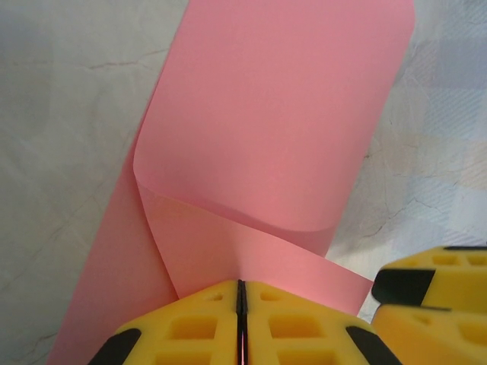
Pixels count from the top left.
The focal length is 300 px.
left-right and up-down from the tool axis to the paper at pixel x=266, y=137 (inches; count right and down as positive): [0.3, -1.8]
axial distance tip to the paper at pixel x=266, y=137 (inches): 0.7
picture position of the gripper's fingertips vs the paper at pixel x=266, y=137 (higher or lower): lower
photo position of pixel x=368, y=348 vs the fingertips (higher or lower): lower
